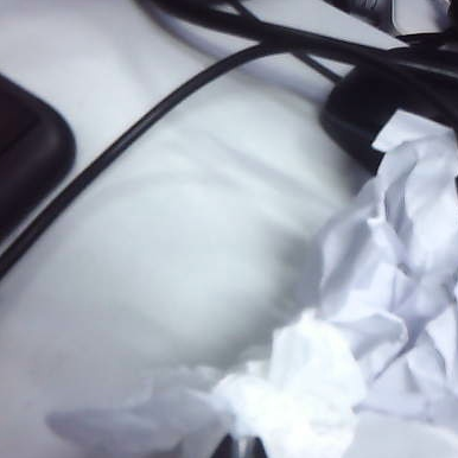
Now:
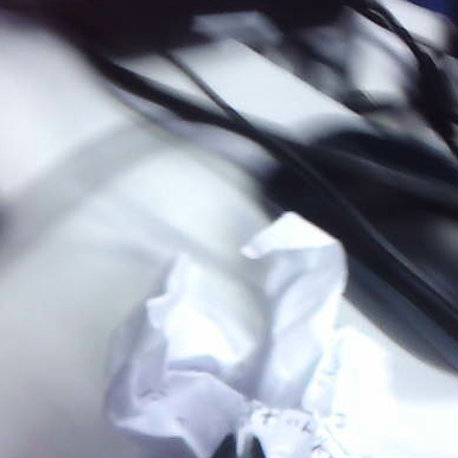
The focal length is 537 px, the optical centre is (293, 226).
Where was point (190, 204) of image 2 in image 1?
[271, 138]
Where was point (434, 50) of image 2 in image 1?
out of view
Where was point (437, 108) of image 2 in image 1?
out of view
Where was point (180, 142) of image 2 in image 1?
[253, 83]
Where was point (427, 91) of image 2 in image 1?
out of view
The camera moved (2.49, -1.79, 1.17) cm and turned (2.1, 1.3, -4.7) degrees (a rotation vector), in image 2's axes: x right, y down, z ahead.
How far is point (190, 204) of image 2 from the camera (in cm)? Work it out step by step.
Same point in image 1: (271, 138)
Lens distortion: small
Corrected for the turn = (271, 138) rotated by (-2.1, -1.3, 4.7) degrees = (265, 156)
Disparity in x = 265 - 190 = 75 px
Pixels from centre = 265 - 293 = -28 px
Depth = (focal length × move right - pixels from centre × move ahead) / disparity = (537 × 2.49 - (-28) × 1.17) / 75 = (1337.13 - (-32.76)) / 75 = 1369.89 / 75 = 18.3 cm
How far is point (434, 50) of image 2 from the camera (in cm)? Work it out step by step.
Same point in image 1: out of view, so can't triangulate
Depth ≈ 31.7 cm
